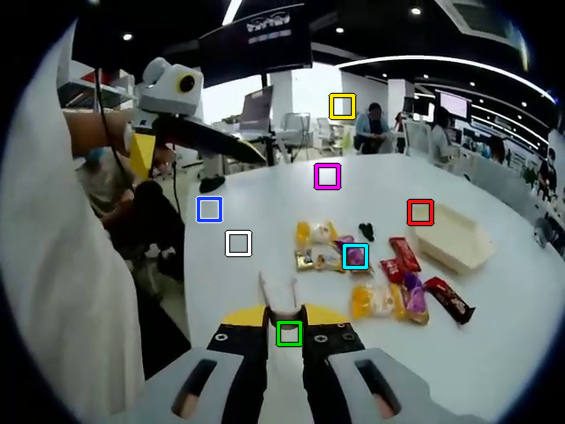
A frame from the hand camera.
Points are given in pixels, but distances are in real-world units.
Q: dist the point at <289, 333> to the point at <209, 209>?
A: 35.0 cm
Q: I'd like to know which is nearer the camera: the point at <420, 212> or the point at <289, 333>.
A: the point at <289, 333>
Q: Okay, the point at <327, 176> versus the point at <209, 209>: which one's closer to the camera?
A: the point at <209, 209>
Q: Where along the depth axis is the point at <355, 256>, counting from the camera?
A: 24.8 cm
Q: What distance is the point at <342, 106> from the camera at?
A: 428.4 cm
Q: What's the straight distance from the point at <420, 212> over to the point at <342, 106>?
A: 515.4 cm
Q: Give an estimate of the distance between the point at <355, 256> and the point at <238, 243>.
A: 19.2 cm
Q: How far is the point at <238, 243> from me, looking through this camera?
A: 31.5 cm
